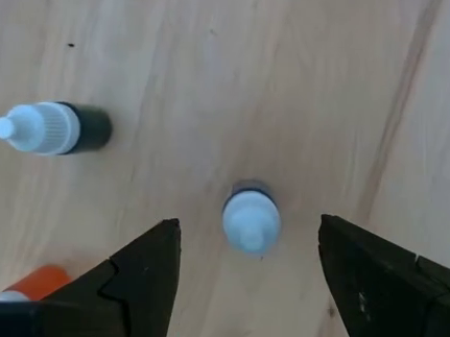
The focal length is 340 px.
If this photo were rotated 90 degrees counterclockwise, would the tiny food coloring bottle at 251,222 be below or above the dark-bodied bottle at 50,128?
Answer:
above
To make space for a caption beside the tiny food coloring bottle at 251,222, away from the dark-bodied bottle at 50,128, should the image be padded on the right or left edge?
Answer:
right
